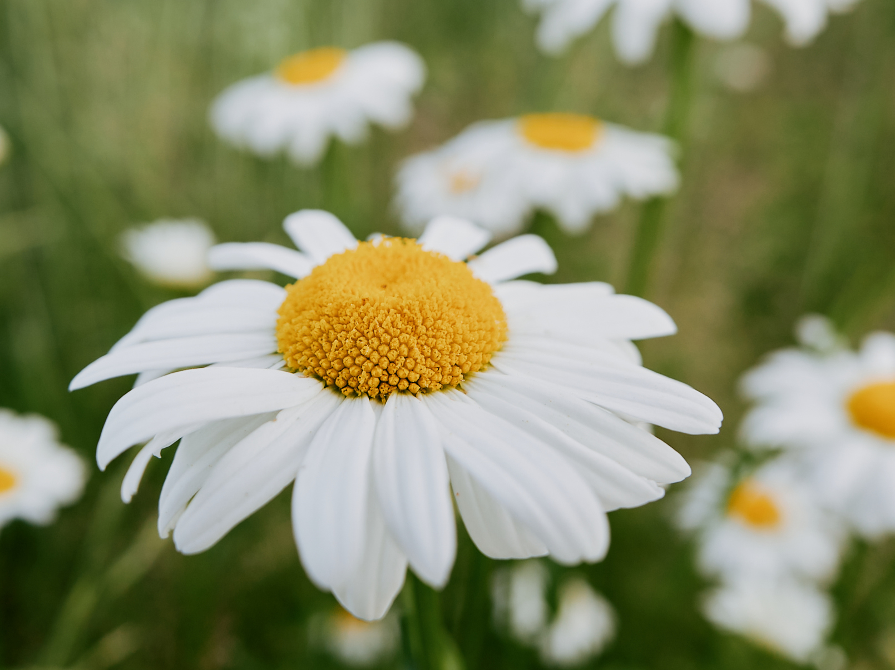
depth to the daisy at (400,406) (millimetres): 89
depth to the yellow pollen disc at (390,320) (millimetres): 92
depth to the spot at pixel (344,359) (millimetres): 91
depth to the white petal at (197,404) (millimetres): 87
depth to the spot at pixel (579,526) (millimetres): 80
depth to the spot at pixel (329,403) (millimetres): 91
